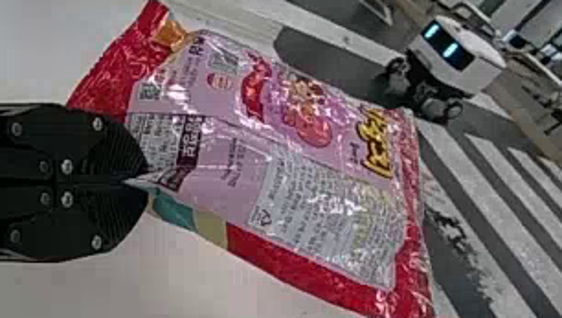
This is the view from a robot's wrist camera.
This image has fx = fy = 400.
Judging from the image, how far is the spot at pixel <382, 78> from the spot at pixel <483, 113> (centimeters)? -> around 211 cm
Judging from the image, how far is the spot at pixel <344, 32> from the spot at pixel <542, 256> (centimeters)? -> around 269 cm
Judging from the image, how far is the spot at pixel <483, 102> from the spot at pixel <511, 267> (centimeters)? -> around 378 cm
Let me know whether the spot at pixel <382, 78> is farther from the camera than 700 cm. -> no
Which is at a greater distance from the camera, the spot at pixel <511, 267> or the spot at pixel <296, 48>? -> the spot at pixel <296, 48>
